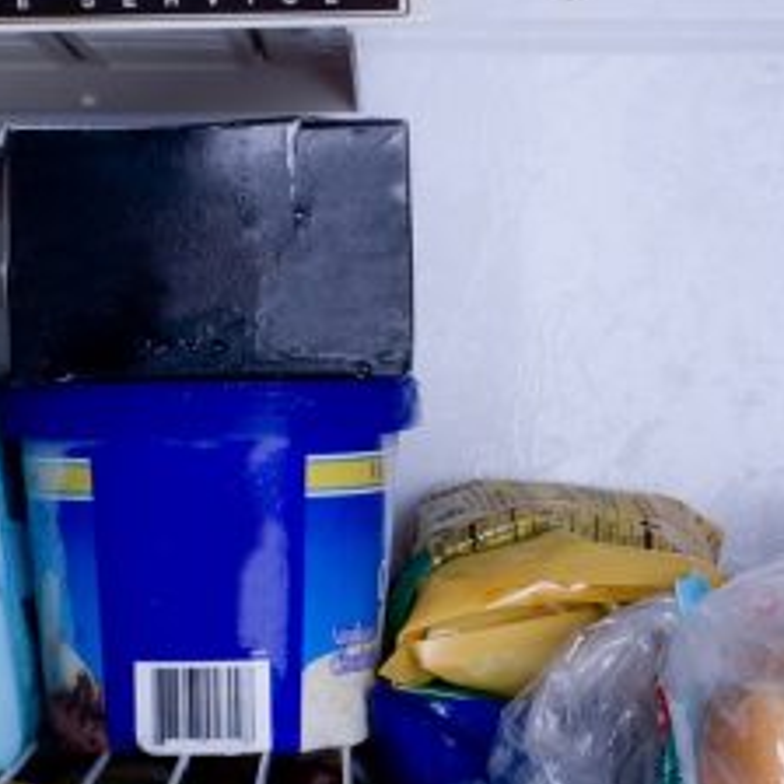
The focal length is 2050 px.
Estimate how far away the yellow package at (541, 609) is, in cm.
124.6
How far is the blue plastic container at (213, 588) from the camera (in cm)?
116.2
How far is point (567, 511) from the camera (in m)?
1.38
